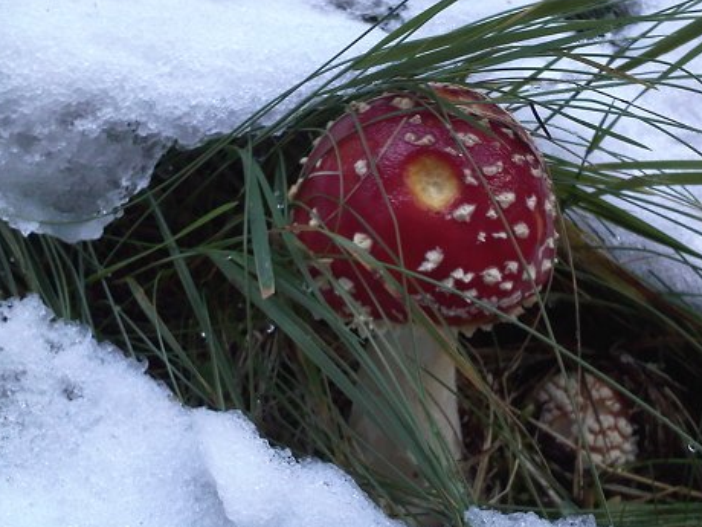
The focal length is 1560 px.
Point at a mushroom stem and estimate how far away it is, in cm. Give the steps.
Location: (417, 388)
Edges: (403, 474), (415, 321)
Size in the image = sqrt((415 - 403)**2 + (474 - 321)**2) = 153 px
Actual size ~ 4.6 cm
Distance = focal length * actual size / size in the image = 1560 * 4.6 / 153 = 46.9 cm
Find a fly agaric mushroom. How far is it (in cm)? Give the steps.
Location: (426, 237)
Edges: (408, 472), (432, 84)
Size in the image = sqrt((432 - 408)**2 + (472 - 84)**2) = 389 px
Actual size ~ 10.6 cm
Distance = focal length * actual size / size in the image = 1560 * 10.6 / 389 = 42.5 cm
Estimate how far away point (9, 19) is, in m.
0.469
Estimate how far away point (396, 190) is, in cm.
42.2
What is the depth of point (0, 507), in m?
0.399
